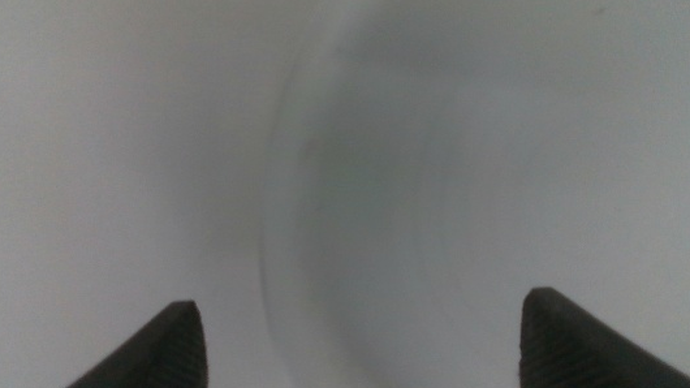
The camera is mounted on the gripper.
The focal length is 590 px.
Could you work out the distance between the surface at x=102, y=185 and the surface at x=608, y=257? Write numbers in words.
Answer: thirteen centimetres
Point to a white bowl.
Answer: x=518, y=152
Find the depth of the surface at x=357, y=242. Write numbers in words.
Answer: fourteen centimetres
